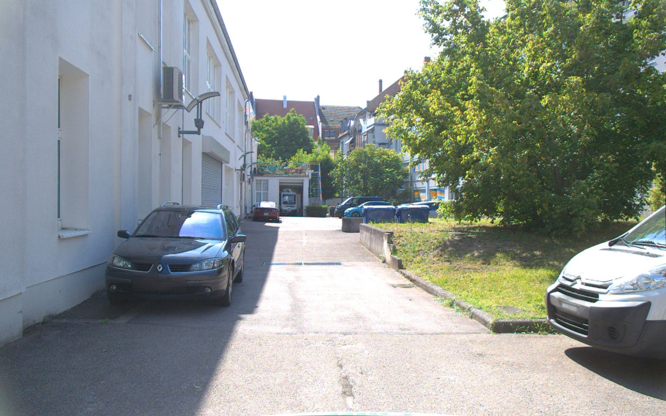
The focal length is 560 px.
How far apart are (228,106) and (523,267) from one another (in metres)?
22.9

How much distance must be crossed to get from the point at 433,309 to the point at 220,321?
3.22m

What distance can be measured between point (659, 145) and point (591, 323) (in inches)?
307

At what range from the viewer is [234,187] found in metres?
32.9

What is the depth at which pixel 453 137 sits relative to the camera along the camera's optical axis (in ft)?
49.0

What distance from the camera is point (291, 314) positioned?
7.72 meters

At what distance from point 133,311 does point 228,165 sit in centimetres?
2201

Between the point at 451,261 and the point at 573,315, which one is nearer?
the point at 573,315

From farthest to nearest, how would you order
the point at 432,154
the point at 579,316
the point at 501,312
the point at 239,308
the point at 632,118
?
the point at 432,154 > the point at 632,118 > the point at 239,308 > the point at 501,312 > the point at 579,316

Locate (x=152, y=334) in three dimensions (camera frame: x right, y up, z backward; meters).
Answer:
(-2.16, -1.44, -6.51)

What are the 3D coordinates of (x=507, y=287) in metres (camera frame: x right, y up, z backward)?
(2.86, -1.34, -9.43)

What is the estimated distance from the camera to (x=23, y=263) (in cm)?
615

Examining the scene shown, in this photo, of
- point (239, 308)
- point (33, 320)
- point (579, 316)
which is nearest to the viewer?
point (579, 316)

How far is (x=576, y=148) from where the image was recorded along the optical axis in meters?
13.6

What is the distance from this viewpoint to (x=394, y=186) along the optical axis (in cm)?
6934

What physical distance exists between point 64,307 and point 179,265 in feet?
5.33

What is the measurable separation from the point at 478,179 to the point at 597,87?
3574mm

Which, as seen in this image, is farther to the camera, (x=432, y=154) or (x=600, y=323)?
(x=432, y=154)

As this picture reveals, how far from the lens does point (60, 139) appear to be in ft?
27.1

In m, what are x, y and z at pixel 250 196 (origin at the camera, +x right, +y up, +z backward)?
(-8.78, 0.75, -55.94)

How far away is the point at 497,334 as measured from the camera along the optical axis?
22.7 ft

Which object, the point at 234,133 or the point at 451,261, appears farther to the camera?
the point at 234,133

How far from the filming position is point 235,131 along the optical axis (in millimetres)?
32732
